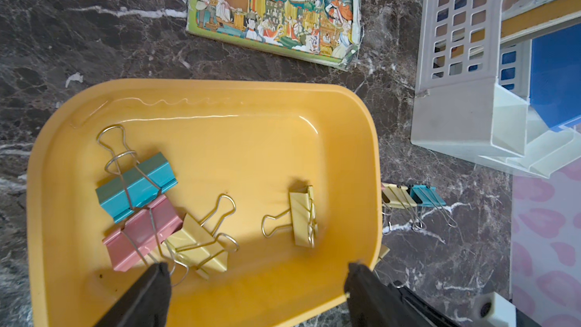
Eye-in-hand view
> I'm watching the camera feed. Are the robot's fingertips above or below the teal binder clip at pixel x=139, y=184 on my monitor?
below
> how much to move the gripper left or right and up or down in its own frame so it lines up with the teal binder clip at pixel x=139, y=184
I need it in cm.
left 8.4, down 3.0
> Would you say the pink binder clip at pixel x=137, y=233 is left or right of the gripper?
left
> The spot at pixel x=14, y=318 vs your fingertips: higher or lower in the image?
lower
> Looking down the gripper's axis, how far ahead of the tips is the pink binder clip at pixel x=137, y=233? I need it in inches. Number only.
2.9
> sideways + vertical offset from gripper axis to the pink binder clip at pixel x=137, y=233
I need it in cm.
left 8.6, down 5.9
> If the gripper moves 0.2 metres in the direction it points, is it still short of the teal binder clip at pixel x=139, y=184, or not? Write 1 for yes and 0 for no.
0
